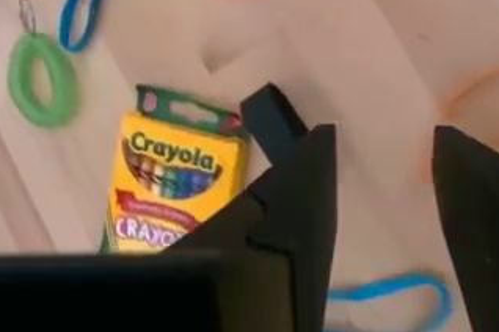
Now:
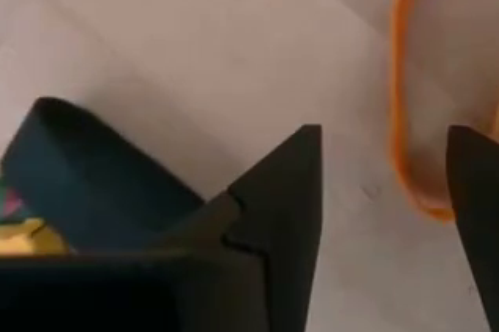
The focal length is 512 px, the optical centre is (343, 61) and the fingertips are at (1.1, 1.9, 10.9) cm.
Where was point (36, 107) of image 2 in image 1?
[267, 87]
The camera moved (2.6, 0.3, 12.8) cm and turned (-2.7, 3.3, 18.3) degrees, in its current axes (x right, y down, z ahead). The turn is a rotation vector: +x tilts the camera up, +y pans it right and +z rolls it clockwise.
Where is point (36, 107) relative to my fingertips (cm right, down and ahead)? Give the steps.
In image 1: (267, 87)
Lens distortion: small
With the camera's turn undone = (267, 87) rotated by (2.7, -3.3, -18.3) degrees = (246, 91)
Disparity in x = 246 - 36 = 210 px
Pixels from centre = 246 - 343 = -97 px
Depth = (focal length · move right - pixels from centre · move ahead) / disparity = (512 · 2.6 - (-97) · 12.8) / 210 = (1331.2 - (-1241.6)) / 210 = 2572.8 / 210 = 12.3 cm
Right of the camera = (x - centre x) · depth / focal length = (36 - 343) · 12.3 / 512 = -7.4 cm
Down from the camera = (y - centre y) · depth / focal length = (107 - 61) · 12.3 / 512 = 1.1 cm
Offset = (right, down, depth) - fingertips = (-7.4, 1.1, 12.3) - (1.1, 1.9, 10.9) = (-8.5, -0.8, 1.4) cm
Between the fingers? no
